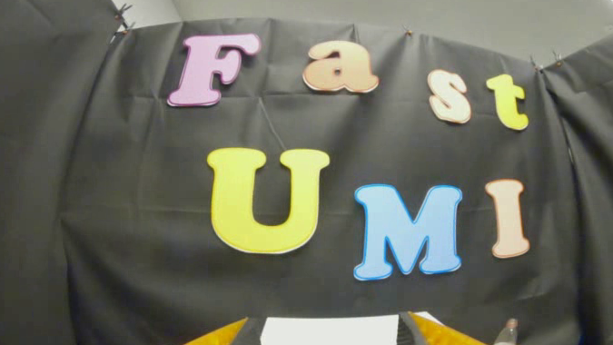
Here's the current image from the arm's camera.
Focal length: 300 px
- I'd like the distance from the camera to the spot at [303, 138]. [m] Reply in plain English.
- About 0.895 metres.
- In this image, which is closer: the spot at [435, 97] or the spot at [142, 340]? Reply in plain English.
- The spot at [142, 340].
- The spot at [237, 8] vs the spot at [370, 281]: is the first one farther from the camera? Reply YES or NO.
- YES
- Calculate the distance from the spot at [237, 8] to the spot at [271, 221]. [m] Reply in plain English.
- 2.310 metres or so.
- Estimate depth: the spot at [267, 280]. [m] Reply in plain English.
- It's about 0.741 metres away.
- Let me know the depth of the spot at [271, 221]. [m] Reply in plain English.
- 0.800 metres, roughly.
